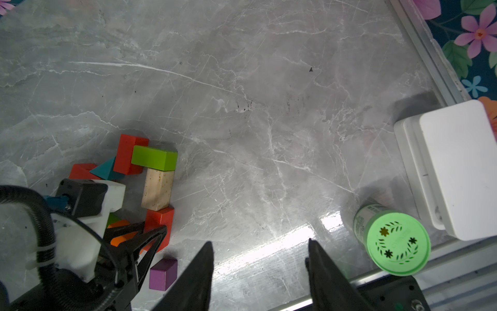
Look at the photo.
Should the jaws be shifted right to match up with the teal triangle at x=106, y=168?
no
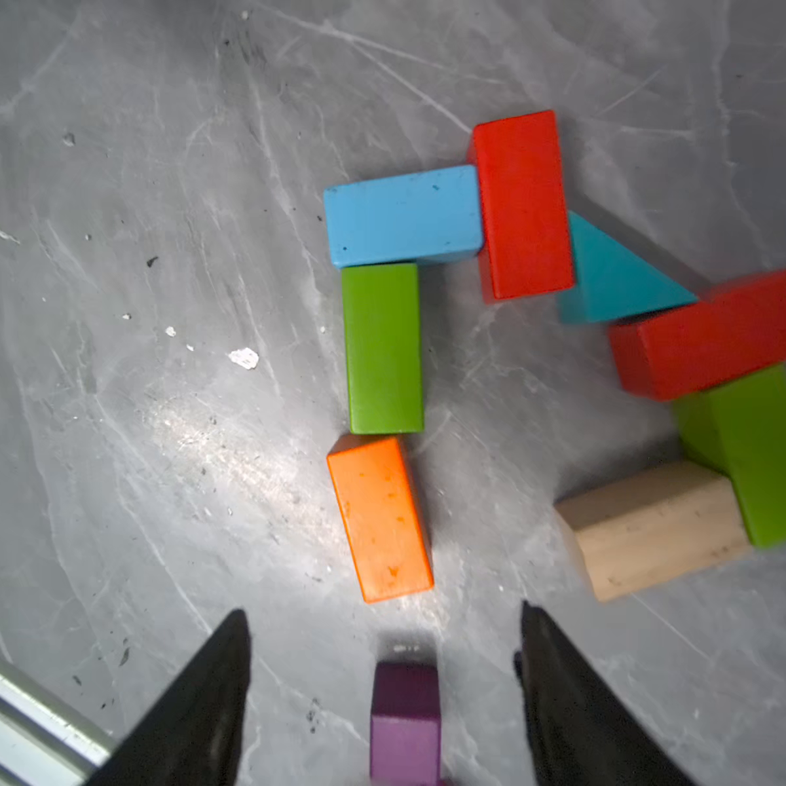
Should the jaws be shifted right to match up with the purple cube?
yes
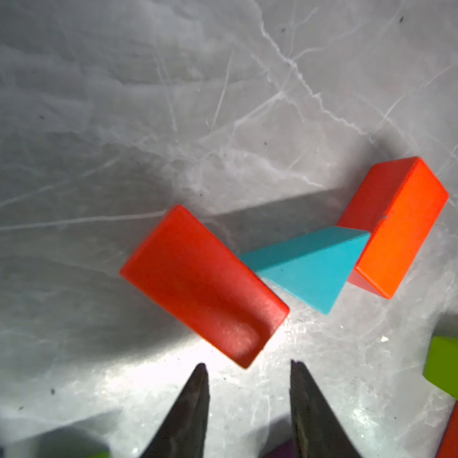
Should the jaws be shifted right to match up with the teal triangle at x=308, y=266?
yes
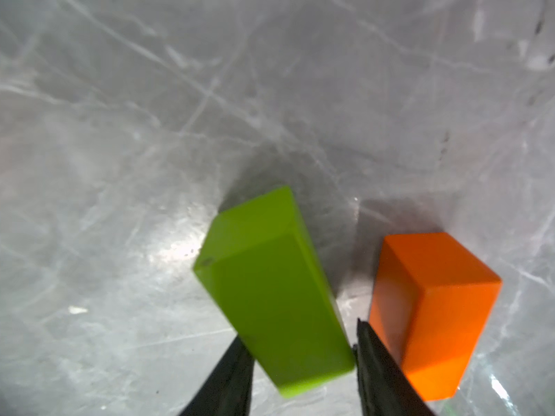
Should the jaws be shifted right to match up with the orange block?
yes
